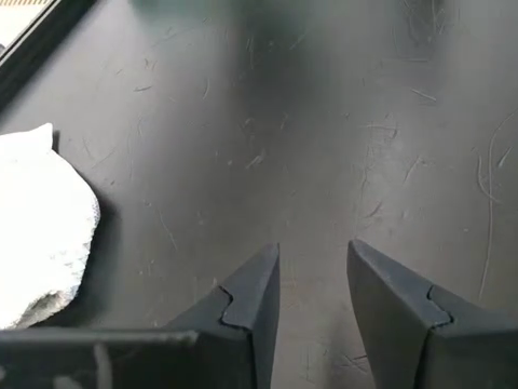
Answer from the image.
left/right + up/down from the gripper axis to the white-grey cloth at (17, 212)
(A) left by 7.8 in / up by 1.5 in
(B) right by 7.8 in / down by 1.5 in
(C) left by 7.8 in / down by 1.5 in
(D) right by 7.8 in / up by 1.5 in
(C) left by 7.8 in / down by 1.5 in

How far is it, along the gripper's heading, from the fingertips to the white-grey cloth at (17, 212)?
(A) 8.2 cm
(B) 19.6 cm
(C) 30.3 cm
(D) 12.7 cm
(D) 12.7 cm

